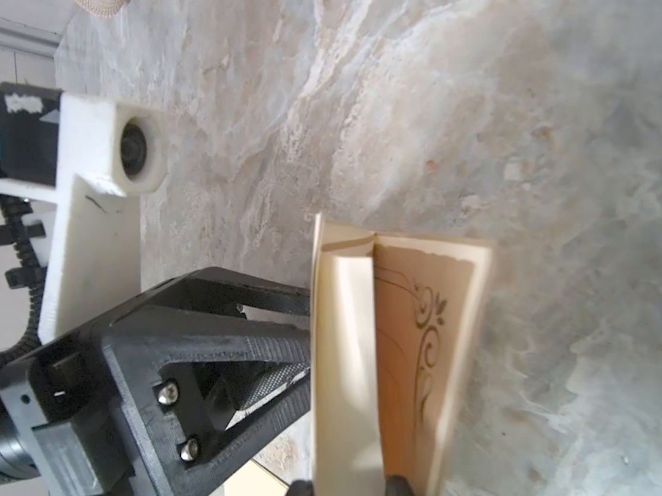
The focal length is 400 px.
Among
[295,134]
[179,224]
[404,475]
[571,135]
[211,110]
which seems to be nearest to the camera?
[404,475]

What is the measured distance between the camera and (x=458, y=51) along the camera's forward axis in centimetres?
13.8

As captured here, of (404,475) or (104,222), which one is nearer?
(404,475)

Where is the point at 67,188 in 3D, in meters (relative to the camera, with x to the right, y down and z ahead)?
(-0.087, -0.018, 0.136)

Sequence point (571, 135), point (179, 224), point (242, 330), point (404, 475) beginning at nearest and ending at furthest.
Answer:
point (404, 475), point (571, 135), point (242, 330), point (179, 224)

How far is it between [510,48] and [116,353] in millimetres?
151

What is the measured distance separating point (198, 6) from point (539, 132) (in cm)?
24.9

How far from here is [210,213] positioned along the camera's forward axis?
0.907 ft

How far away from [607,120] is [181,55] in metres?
0.284

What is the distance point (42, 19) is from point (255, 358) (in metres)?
0.712

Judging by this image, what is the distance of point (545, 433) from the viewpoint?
4.62 inches

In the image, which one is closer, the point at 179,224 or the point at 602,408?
the point at 602,408

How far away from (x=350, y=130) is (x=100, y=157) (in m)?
0.096

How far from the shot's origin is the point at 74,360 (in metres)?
0.131

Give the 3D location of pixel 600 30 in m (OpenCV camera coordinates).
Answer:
(0.071, -0.053, 0.107)

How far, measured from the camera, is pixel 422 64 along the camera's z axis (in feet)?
0.487

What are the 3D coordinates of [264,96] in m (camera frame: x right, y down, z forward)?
(-0.037, -0.076, 0.224)

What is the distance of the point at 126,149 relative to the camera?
14.8cm

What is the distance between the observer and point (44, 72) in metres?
0.670

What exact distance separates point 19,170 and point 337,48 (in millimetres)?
129

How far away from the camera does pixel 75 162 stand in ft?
0.448

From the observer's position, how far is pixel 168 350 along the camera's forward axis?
127mm

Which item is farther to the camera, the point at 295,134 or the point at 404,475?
the point at 295,134
